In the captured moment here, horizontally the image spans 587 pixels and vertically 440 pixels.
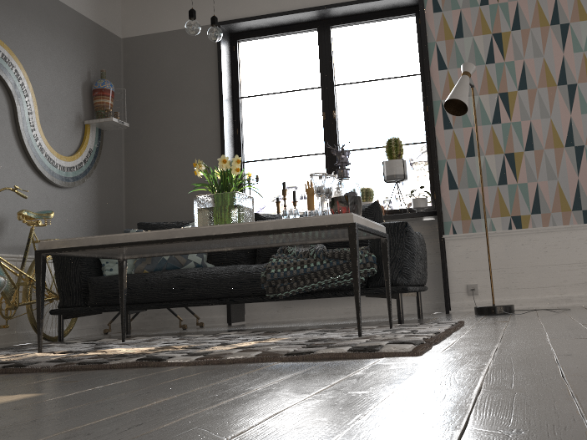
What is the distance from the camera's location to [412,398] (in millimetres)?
1301

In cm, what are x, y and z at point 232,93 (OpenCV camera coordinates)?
(-54, -114, 660)

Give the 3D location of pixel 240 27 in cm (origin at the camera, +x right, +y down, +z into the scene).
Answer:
(-47, -171, 650)

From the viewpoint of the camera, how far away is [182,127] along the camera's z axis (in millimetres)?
6499

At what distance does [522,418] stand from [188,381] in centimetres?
103

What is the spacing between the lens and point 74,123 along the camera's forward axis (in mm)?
5965

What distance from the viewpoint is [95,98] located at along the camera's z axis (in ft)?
20.1

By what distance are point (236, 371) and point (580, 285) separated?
4.07m

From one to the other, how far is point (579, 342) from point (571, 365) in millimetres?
625

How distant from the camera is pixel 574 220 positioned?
17.9 feet

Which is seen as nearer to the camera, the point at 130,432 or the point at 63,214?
the point at 130,432

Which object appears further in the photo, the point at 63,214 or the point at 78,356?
the point at 63,214

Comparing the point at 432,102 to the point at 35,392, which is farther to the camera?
the point at 432,102

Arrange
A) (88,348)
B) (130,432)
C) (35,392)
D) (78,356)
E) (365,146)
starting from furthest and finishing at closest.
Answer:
(365,146) > (88,348) > (78,356) > (35,392) > (130,432)

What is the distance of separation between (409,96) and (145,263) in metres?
33.8

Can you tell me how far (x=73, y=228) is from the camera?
19.2 ft

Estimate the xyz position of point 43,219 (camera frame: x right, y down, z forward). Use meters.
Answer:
(-1.67, -0.01, 5.06)

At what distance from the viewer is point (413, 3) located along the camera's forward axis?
6111 mm

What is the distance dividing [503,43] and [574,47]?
549 millimetres

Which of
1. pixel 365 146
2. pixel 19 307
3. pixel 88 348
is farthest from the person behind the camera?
pixel 365 146

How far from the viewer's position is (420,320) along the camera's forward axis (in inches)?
181

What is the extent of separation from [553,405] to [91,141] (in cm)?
545

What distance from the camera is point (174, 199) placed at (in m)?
6.46
